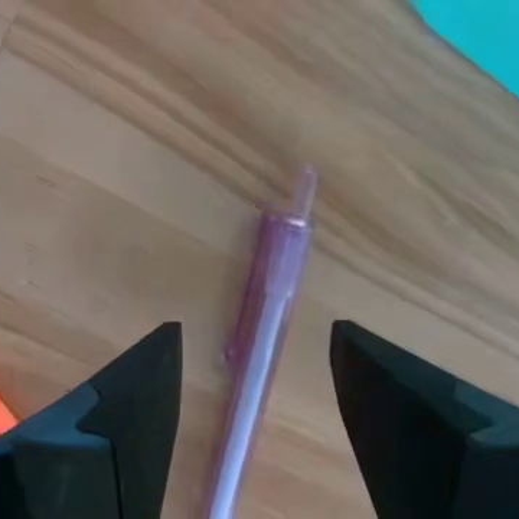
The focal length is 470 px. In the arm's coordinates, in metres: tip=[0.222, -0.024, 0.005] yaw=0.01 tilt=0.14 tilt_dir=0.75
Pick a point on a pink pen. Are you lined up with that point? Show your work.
Pink pen: pixel (260, 325)
Spot straight below the gripper: (250, 309)
Error right in the picture ~ 0.003 m
Error up in the picture ~ -0.005 m
Picture right, in the arm's axes = (cos(yaw), sin(yaw)) = (cos(0.01), sin(0.01)) = (1.000, 0.010)
Picture up, in the arm's axes = (-sin(yaw), cos(yaw)) = (-0.010, 1.000)
Move = error right * picture right + error up * picture up = 0.003 * (1.000, 0.010) + (-0.005) * (-0.010, 1.000) = (0.003, -0.005) m
Target = tip + move = (0.222, -0.024) + (0.003, -0.005) = (0.225, -0.029) m
Distance to move = sqrt(0.003**2 + (-0.005)**2) = 0.006 m
Lined up (within 0.02 m)? 0.006 < 0.02, so yes
